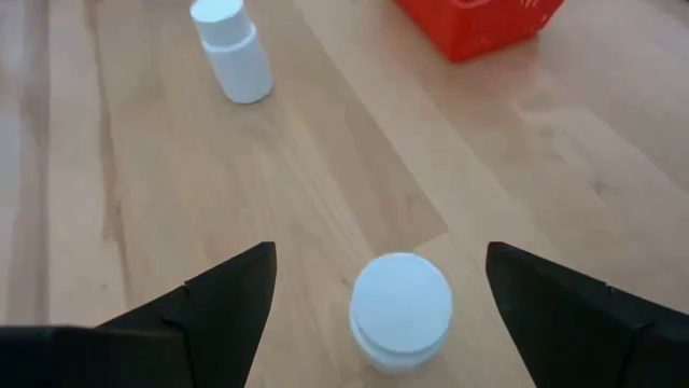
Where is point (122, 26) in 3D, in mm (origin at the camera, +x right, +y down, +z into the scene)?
(-227, -172, 348)

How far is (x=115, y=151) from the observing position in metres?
0.261

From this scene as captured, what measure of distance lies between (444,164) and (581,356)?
0.175 metres

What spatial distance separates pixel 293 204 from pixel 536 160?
164 mm

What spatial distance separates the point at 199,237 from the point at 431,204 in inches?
5.83

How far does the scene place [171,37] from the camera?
0.331m

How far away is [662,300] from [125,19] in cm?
49.0

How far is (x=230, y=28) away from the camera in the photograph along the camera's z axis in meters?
0.227

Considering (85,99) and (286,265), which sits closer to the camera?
(286,265)

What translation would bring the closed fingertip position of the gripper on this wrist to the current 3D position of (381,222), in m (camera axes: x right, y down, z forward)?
(0.012, -0.002, 0.106)

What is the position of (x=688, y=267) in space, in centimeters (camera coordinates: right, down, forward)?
(18.6, 3.9, 18.7)

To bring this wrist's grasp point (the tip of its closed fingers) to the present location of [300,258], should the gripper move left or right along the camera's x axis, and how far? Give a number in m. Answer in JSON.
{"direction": "left", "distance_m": 0.037}

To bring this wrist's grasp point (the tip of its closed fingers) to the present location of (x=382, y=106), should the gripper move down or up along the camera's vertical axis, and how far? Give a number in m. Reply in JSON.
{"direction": "up", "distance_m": 0.087}

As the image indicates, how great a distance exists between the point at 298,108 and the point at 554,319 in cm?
23.2

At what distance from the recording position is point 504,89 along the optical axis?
265 millimetres

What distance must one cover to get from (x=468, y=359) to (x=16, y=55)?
1.537 feet

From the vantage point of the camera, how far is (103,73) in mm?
311

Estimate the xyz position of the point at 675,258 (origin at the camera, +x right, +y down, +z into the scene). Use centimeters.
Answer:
(18.2, 3.4, 19.0)

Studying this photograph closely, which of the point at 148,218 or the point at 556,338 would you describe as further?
the point at 148,218

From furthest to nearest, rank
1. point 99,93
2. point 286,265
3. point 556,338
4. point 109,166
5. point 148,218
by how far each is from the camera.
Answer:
point 99,93
point 109,166
point 148,218
point 286,265
point 556,338

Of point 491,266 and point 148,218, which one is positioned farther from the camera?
point 148,218

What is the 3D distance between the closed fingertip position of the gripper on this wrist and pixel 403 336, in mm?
38

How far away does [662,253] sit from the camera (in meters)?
0.191

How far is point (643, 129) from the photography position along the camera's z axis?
235 millimetres

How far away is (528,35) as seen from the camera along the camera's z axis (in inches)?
11.25

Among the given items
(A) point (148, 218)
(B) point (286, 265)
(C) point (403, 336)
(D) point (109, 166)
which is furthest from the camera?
(D) point (109, 166)

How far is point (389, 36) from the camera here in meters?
0.308
